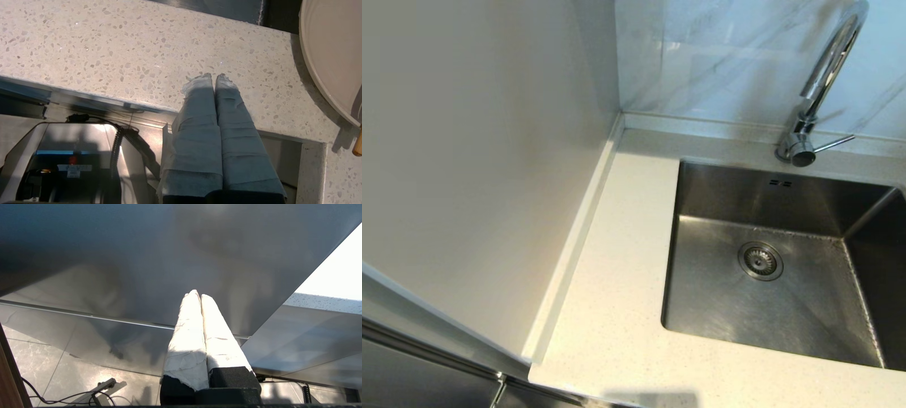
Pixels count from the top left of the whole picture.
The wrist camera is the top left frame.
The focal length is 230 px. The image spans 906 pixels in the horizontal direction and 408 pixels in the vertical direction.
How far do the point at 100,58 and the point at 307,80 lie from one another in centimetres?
18.6

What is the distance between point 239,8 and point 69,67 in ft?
1.238

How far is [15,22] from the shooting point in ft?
0.649

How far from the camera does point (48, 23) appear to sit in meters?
0.199

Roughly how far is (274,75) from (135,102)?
12.4cm

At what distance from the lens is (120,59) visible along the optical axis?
0.646 feet

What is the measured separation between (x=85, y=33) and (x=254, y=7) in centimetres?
37.6

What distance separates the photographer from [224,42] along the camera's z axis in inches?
8.09

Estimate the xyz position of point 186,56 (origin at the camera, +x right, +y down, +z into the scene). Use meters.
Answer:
(0.005, -0.040, 0.201)

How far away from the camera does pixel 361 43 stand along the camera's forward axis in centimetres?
20.4

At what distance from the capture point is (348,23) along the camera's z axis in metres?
0.206

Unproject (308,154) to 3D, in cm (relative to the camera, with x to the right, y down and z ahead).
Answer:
(12.2, 5.0, 21.1)

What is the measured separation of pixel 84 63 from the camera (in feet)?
0.638

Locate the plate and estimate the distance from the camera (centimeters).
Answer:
(347,49), 20.1 centimeters

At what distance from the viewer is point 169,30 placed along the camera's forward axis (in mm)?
205
